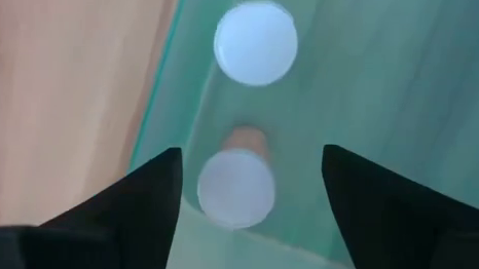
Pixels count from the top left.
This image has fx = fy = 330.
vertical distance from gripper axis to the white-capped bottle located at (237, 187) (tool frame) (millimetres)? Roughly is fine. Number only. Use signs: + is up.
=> -9
